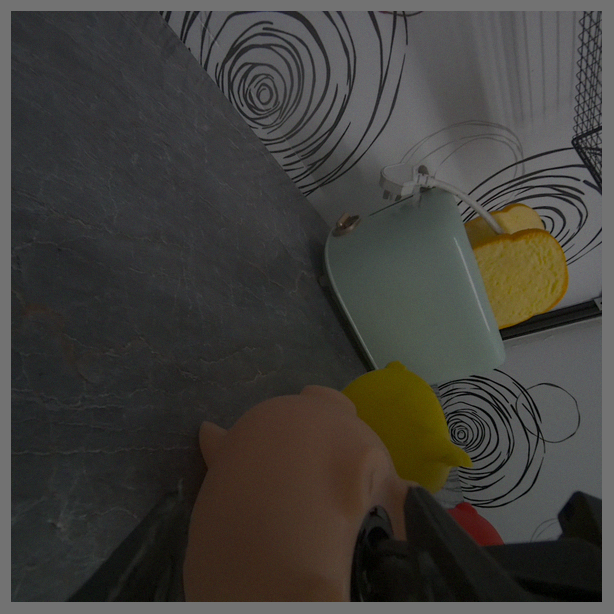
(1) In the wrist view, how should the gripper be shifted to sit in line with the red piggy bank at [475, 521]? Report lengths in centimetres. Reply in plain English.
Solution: Aligning the claw with the red piggy bank at [475, 521] in the tool frame takes 21.0 cm right and 29.1 cm down.
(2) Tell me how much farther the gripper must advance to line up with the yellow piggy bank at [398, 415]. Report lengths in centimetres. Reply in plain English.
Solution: The forward distance from the fingertips along the gripper's axis to the yellow piggy bank at [398, 415] is 15.1 cm.
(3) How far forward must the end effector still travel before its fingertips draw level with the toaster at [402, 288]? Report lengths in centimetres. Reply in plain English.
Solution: Projected onto the approach axis, the distance from the fingertips to the toaster at [402, 288] comes to 27.6 cm.
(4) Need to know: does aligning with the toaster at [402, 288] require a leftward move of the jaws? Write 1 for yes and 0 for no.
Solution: 0
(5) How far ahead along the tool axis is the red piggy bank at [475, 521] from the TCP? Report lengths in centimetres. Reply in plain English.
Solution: In the pointing direction, the distance still to close between the jaws and the red piggy bank at [475, 521] is 17.6 cm.
